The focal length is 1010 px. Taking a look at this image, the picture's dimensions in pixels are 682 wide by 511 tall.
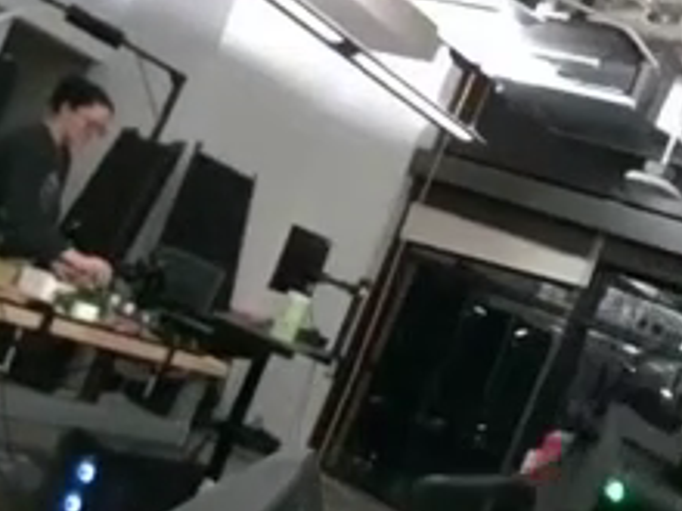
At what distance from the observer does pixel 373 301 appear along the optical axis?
642.7 centimetres

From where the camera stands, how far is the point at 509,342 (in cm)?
587.1

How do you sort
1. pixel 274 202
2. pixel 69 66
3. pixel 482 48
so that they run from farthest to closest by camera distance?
pixel 274 202 > pixel 482 48 > pixel 69 66

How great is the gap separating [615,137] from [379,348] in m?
1.99

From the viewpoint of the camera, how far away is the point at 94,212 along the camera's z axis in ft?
14.87

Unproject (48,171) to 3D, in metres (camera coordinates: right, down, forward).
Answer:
(-1.024, -0.291, 3.861)

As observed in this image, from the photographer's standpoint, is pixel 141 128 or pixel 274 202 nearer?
pixel 141 128

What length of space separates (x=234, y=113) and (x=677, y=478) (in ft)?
17.52

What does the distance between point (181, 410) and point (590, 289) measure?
2.56 m

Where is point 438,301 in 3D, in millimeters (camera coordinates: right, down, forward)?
(618, 291, 6212)

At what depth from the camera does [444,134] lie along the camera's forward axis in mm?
6346

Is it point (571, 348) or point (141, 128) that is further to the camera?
point (571, 348)

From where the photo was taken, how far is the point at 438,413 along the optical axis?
6027mm

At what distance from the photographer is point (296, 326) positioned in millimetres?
4802

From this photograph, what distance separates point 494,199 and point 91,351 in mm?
2987

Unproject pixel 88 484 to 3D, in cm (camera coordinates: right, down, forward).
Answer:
(-88.0, 82.3, 372.9)

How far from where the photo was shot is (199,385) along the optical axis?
4.20 meters

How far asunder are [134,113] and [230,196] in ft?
2.38

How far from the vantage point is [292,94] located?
19.199ft

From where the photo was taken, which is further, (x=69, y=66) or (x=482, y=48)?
(x=482, y=48)

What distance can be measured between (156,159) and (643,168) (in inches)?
106.23

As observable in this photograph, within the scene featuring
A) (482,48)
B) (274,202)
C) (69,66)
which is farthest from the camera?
(274,202)

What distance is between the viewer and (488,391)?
19.269ft
